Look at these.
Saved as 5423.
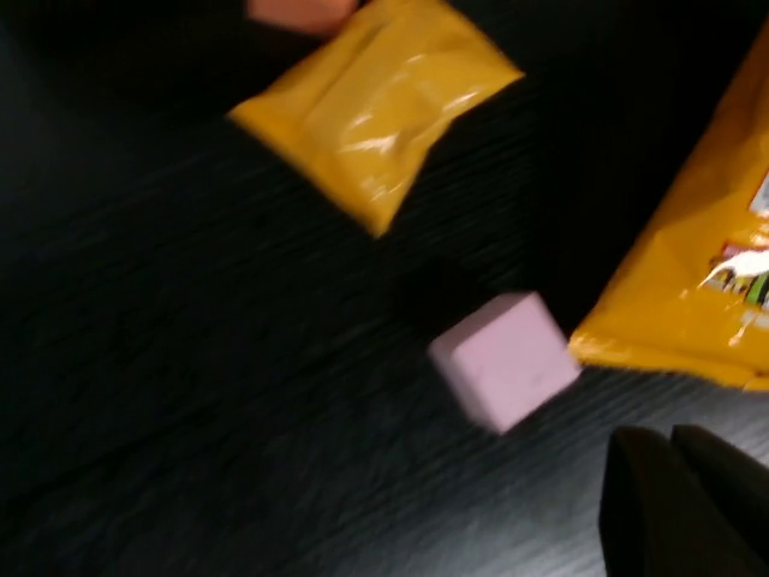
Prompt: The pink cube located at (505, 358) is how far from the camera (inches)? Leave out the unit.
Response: 10.2

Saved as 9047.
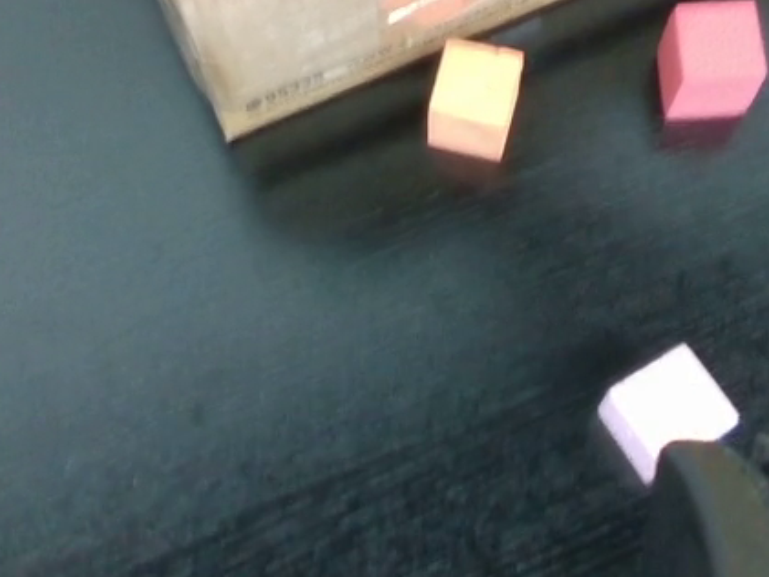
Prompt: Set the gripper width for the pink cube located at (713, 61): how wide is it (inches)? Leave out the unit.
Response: 1.8

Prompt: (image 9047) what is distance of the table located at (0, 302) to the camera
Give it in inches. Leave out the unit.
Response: 20.8

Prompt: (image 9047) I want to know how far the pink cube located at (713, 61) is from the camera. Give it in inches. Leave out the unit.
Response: 19.5

